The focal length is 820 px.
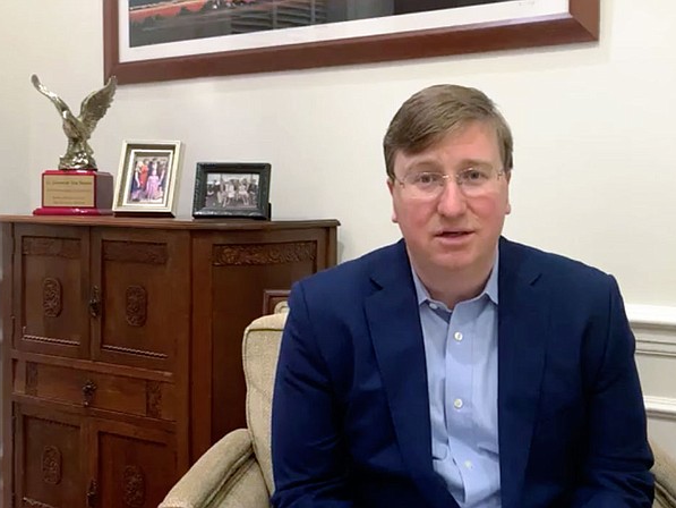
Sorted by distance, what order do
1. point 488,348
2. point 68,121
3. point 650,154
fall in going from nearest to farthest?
point 488,348 → point 650,154 → point 68,121

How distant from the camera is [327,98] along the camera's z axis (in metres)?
2.36

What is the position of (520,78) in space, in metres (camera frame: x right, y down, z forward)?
(0.46, -0.44, 2.06)

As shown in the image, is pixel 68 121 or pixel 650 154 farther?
pixel 68 121

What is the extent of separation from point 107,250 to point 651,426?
1436 mm

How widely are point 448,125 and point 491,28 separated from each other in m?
0.86

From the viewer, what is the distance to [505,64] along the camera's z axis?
2078mm

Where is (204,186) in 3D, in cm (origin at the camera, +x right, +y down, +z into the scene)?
(-36, -18, 225)

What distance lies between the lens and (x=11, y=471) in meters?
2.41

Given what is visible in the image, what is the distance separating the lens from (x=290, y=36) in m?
2.40

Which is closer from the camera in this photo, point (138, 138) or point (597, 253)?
point (597, 253)

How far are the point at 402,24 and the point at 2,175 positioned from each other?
1.61m

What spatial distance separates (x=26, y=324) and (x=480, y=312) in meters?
1.48

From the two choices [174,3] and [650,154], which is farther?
[174,3]

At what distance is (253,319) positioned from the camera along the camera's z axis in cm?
211

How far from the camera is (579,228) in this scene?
6.60 ft

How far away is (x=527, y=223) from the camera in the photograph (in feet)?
6.83

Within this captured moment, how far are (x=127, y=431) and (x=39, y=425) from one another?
14.3 inches

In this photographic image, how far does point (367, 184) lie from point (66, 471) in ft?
3.77

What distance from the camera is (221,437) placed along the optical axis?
80.3 inches

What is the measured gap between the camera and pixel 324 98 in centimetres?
236

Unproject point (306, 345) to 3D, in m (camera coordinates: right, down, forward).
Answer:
(-0.06, 0.16, 1.45)

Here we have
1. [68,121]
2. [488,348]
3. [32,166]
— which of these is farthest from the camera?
[32,166]
